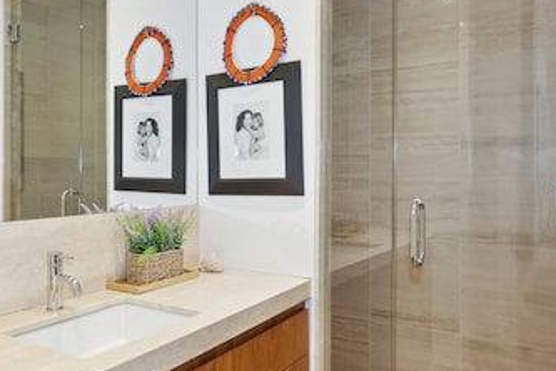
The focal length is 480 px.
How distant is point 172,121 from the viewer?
6.68ft

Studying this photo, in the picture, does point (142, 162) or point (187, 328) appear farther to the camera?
point (142, 162)

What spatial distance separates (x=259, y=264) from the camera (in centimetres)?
200

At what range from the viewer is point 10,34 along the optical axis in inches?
54.8

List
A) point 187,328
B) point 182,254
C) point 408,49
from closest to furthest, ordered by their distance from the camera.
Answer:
point 187,328
point 182,254
point 408,49

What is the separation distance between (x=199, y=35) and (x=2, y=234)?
1206 mm

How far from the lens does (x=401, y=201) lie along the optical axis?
2163 millimetres

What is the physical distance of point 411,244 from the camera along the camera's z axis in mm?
2232

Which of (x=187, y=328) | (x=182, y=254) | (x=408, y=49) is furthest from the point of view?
(x=408, y=49)

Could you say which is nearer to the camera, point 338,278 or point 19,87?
point 19,87

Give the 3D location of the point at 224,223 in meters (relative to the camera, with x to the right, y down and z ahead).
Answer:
(-0.24, 0.16, 2.07)

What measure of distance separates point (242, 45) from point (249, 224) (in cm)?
75

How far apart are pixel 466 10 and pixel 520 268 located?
3.80 ft

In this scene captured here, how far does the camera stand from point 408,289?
91.4 inches

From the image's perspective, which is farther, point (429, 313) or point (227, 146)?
point (429, 313)

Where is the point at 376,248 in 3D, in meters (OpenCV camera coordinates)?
(0.41, 0.27, 2.15)

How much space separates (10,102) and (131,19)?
67 cm

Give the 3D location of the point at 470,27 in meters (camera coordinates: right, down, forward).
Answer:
(0.84, -0.70, 2.26)

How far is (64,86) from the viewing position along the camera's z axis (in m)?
1.60

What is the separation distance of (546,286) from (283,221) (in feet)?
3.76

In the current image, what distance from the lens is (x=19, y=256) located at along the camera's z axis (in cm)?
138

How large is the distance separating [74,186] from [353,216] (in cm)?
112

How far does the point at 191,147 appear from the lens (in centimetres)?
211
